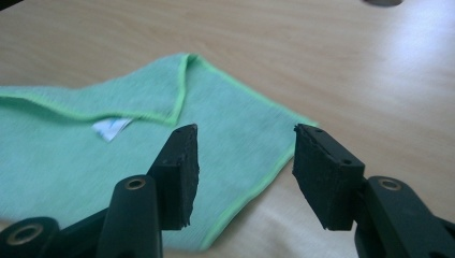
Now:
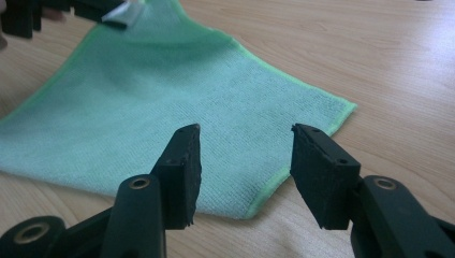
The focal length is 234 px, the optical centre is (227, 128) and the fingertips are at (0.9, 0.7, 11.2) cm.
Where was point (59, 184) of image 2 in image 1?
[2, 221]
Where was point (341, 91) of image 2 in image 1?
[301, 107]
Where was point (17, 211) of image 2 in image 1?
out of view
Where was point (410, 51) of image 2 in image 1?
[367, 61]
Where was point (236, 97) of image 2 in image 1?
[198, 115]
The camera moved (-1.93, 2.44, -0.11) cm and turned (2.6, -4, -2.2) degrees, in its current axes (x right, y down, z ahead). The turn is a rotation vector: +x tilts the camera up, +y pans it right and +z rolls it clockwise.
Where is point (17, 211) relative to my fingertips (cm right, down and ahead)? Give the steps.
Match in image 1: out of view, so can't triangulate
Depth ≈ 16.7 cm
Right of the camera = (x - centre x) * depth / focal length = (17 - 227) * 16.7 / 234 = -15.0 cm
Down from the camera = (y - centre y) * depth / focal length = (211 - 128) * 16.7 / 234 = 5.9 cm
From the fingertips = (right, down, depth) - fingertips = (-15.0, 5.9, 16.7) - (0.9, 0.7, 11.2) = (-15.9, 5.2, 5.5) cm
Would closing now pinch that exact spot? no
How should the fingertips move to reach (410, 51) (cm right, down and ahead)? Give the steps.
Match in image 1: (367, 61)
Lens distortion: small
Corrected for the turn = (367, 61) rotated by (-2.6, 4, 2.2) degrees = (391, 75)
Shift in y = 75 - 51 = 24 px
Pixels from centre = 75 - 128 = -53 px
Depth = (focal length * move down - pixels from centre * move ahead) / shift = (234 * 2.44 - (-53) * (-0.11)) / 24 = (570.96 - 5.83) / 24 = 565.13 / 24 = 23.5 cm
Right of the camera ≈ 18.6 cm
Down from the camera ≈ -7.9 cm
From the fingertips = (right, down, depth) - fingertips = (18.6, -7.9, 23.5) - (0.9, 0.7, 11.2) = (17.7, -8.6, 12.3) cm
Would closing now pinch that exact spot? no
